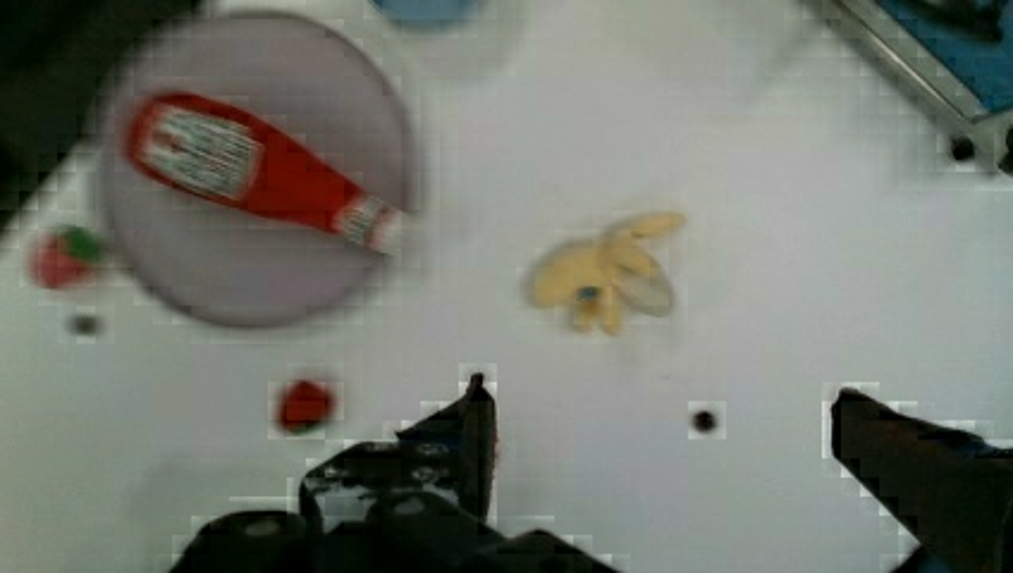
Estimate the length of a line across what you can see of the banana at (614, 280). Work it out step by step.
True size ~ 6.7 cm
Endpoints: (596, 235), (626, 310)
Size in pixels = sqrt((626 - 596)**2 + (310 - 235)**2) = 81 px
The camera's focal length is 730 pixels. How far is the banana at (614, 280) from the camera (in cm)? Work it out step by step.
Distance from the camera = focal length * true size / size in pixels = 730 * 6.7 / 81 = 60.4 cm
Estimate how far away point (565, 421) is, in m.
0.598
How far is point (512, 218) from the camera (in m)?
0.606
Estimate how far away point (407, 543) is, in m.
0.094
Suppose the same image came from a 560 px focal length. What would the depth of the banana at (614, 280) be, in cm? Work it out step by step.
Distance from the camera = focal length * true size / size in pixels = 560 * 6.7 / 81 = 46.3 cm
